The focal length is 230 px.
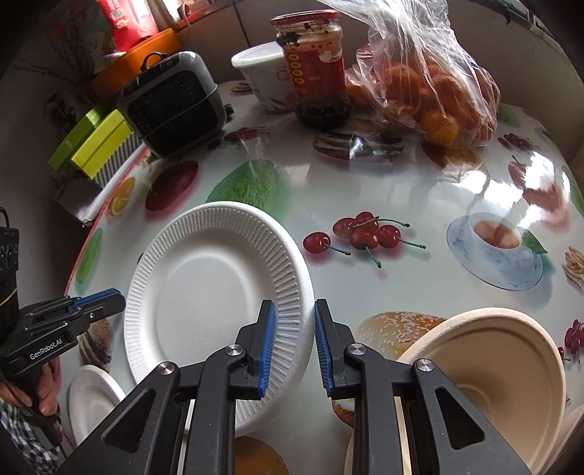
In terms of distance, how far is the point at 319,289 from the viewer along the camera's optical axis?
144mm

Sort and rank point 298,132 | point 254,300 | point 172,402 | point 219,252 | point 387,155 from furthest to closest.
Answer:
point 298,132
point 387,155
point 219,252
point 254,300
point 172,402

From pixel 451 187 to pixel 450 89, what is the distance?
0.338 ft

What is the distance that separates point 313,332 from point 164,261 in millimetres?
137

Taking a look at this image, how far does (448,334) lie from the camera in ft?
0.271

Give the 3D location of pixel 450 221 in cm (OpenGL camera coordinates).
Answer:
(12.3, 2.1, -14.2)

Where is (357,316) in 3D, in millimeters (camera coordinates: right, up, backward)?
(41, -42, -130)

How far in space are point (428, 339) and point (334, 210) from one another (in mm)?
116

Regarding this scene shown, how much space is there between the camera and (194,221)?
16.8 cm

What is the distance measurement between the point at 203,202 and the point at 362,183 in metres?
0.151

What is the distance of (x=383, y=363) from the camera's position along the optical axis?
6.7cm

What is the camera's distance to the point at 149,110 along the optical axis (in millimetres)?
189

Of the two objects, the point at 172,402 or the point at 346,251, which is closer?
the point at 172,402

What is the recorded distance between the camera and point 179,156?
0.271m

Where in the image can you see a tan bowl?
[492, 365]

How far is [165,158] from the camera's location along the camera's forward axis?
0.263 metres

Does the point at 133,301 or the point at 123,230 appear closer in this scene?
the point at 133,301

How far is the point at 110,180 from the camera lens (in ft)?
1.123
